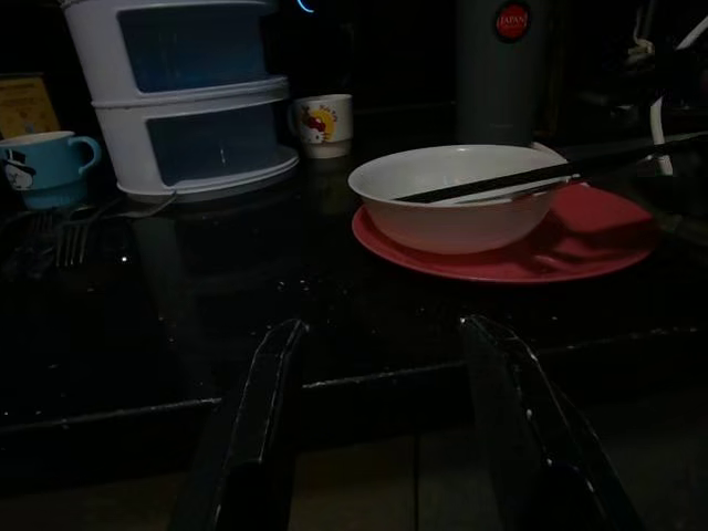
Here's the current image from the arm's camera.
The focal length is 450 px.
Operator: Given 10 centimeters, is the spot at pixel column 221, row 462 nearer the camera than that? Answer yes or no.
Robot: yes
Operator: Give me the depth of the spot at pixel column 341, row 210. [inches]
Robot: 17.7 inches
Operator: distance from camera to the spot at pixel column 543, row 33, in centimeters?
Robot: 57.4 centimeters
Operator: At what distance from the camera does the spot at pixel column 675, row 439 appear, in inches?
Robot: 11.9 inches
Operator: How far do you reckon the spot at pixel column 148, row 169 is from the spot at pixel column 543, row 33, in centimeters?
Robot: 51.5 centimeters
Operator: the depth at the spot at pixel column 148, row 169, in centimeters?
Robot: 50.2 centimeters
